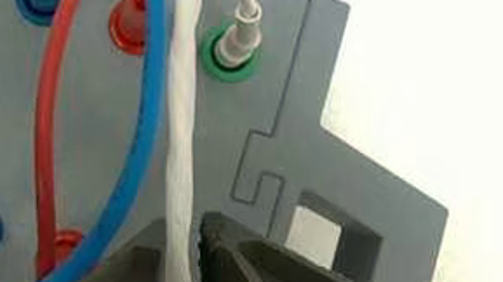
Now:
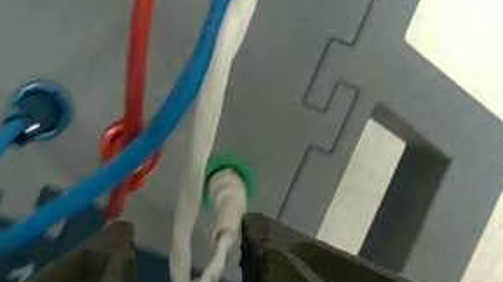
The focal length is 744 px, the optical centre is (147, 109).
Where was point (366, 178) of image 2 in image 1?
hidden
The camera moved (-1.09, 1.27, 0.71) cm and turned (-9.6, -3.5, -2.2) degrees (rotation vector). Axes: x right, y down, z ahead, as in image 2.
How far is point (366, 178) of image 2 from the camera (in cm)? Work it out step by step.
Match in image 1: hidden, so can't triangulate
Estimated depth ≈ 26.0 cm
